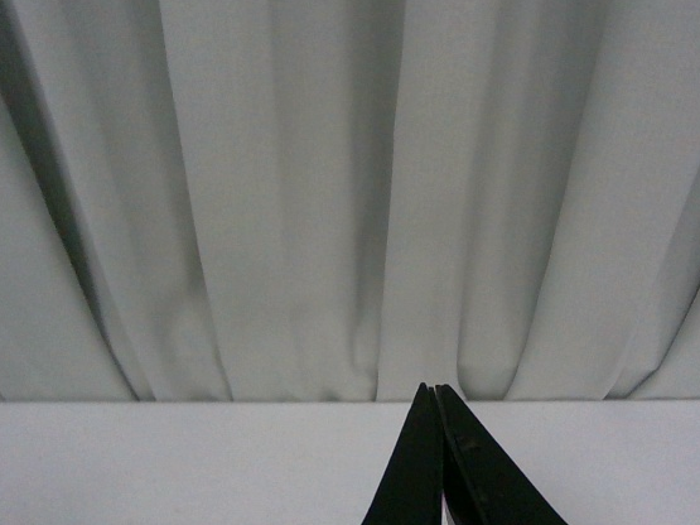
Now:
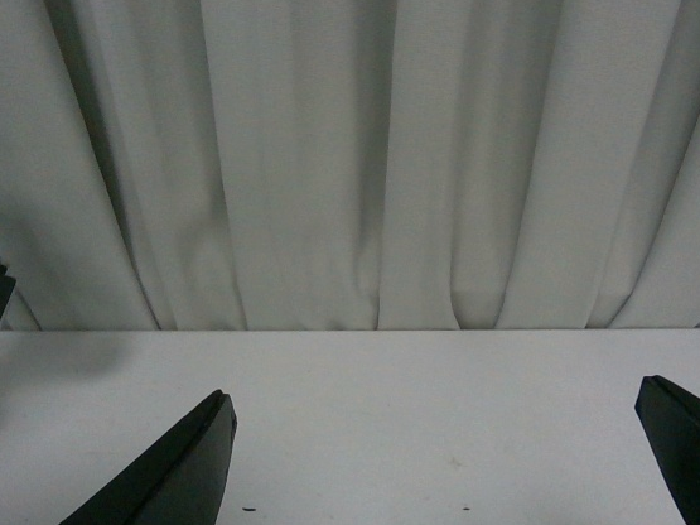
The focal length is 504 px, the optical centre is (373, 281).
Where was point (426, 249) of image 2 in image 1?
[431, 325]
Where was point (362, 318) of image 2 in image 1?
[359, 391]
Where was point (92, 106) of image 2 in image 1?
[50, 170]
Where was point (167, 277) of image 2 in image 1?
[141, 349]
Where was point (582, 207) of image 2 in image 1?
[608, 286]
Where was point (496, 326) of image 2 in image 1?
[506, 397]
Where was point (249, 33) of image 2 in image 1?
[225, 99]
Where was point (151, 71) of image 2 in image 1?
[114, 137]
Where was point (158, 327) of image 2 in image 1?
[135, 399]
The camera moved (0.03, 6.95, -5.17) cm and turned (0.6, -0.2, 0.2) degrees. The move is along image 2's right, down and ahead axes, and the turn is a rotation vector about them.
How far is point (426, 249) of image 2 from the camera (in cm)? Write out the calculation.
Same point in image 1: (431, 325)
Lens distortion: small
Corrected for the turn = (431, 325) rotated by (-0.6, 0.2, -0.2) degrees = (433, 330)
Shift in y = 330 - 249 = 81 px
Pixels from centre = 330 - 281 = 49 px
Depth = (focal length * move down - pixels from centre * move ahead) / shift = (504 * 6.95 - 49 * (-5.17)) / 81 = (3502.8 - (-253.33)) / 81 = 3756.13 / 81 = 46.4 cm
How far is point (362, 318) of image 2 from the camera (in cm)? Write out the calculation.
Same point in image 1: (359, 391)
Lens distortion: small
Corrected for the turn = (359, 391) rotated by (-0.6, 0.2, -0.2) degrees = (361, 397)
Shift in y = 397 - 318 = 79 px
Pixels from centre = 397 - 281 = 116 px
Depth = (focal length * move down - pixels from centre * move ahead) / shift = (504 * 6.95 - 116 * (-5.17)) / 79 = (3502.8 - (-599.72)) / 79 = 4102.52 / 79 = 51.9 cm
